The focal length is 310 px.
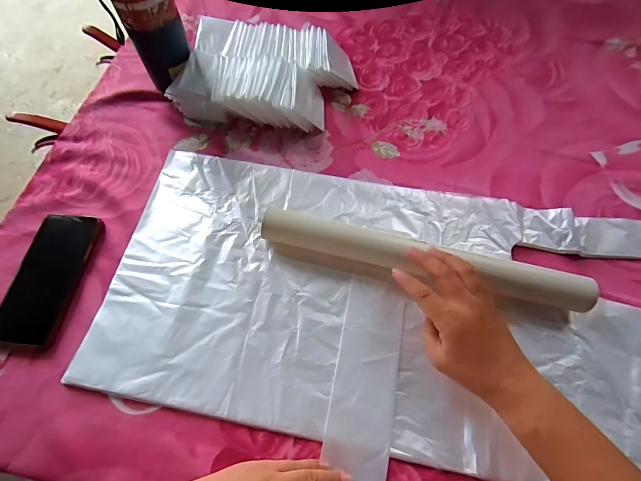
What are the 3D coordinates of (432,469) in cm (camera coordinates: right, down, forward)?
(10.4, 21.4, 29.2)

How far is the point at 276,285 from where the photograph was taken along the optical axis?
363 mm

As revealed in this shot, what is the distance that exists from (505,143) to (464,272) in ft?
0.909

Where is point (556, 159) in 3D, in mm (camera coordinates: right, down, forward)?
(328, -112, 454)

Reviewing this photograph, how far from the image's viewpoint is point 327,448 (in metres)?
0.295

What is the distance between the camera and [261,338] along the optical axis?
33.8cm

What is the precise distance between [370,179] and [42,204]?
0.443 meters

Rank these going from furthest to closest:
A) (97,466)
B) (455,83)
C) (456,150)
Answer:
(455,83) > (456,150) > (97,466)

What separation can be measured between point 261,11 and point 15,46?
1.479m

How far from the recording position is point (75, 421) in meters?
0.305

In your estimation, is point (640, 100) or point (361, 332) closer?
point (361, 332)

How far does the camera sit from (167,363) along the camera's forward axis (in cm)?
32.2

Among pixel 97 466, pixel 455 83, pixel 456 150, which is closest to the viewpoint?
pixel 97 466

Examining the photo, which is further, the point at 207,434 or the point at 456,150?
the point at 456,150

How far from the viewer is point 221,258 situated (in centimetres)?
37.4

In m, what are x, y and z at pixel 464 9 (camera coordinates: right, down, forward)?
(0.260, -0.419, 0.595)

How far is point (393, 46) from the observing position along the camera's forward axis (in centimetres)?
55.1

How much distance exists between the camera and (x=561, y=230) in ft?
1.283

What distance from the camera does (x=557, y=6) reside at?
1.935ft

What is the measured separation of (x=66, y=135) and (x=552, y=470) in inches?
26.72

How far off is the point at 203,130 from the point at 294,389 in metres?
0.377

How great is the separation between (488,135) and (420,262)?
28.1cm

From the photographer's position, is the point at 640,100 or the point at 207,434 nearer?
the point at 207,434
